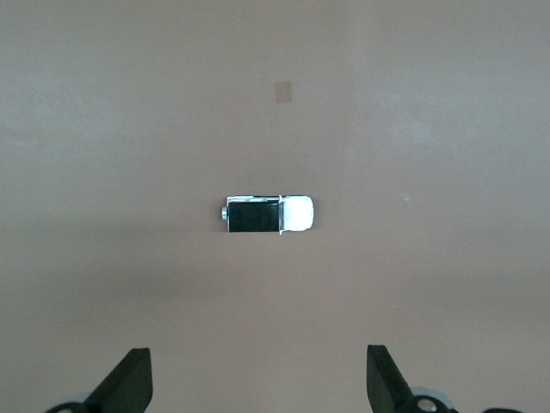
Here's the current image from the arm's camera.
How much distance lies between point (x=388, y=39) and point (x=504, y=16), point to point (m)?
0.172m.
I want to know how far point (x=382, y=139) is from the camera. Give it in m.
0.546m.
Distance of point (x=504, y=16) from the lens (m)?
0.525m.
Let me know the depth of point (x=479, y=83). Give it in m.
0.536m.
From where this photo was taken, how far away is point (x=272, y=256) (m)?
0.569m.
How far into the scene is point (x=363, y=15), counting from the camera (m)?
0.524m.
